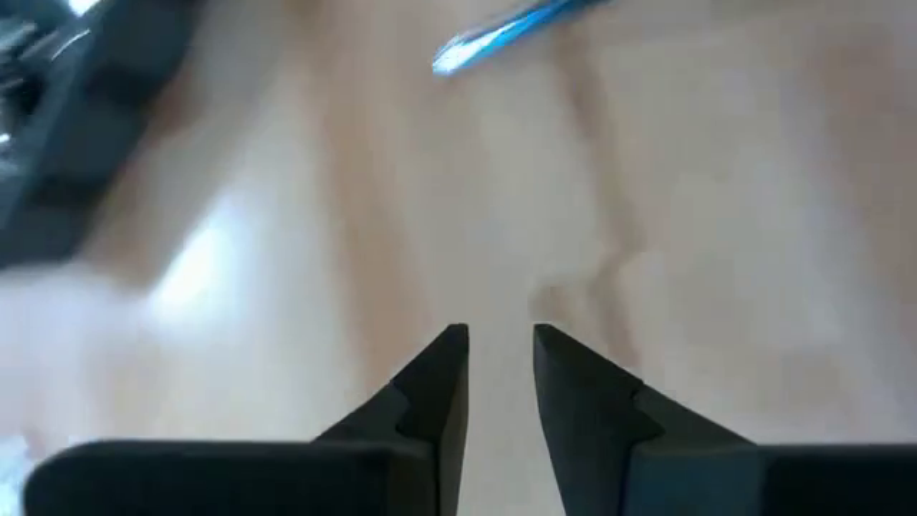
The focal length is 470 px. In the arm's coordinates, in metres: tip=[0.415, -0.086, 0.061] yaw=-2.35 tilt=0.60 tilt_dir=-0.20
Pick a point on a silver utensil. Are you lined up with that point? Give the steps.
Silver utensil: at (473, 45)
Where the gripper would land if lowered straight down: (552, 338)
Error right in the image ≈ -0.028 m
Error up in the image ≈ 0.120 m
Image right, in the arm's axes = (cos(yaw), sin(yaw)) = (cos(-2.35), sin(-2.35)) = (-0.703, -0.711)
Image up, in the arm's axes = (-sin(yaw), cos(yaw)) = (0.711, -0.703)
Move = error right * image right + error up * image up = -0.028 * (-0.703, -0.711) + 0.120 * (0.711, -0.703) = (0.105, -0.064) m
Target = tip + move = (0.415, -0.086) + (0.105, -0.064) = (0.520, -0.150) m
Distance to move = sqrt(0.105^2 + (-0.064)^2) = 0.123 m
Lined up (within 0.02 m)? 0.123 >= 0.02, so no
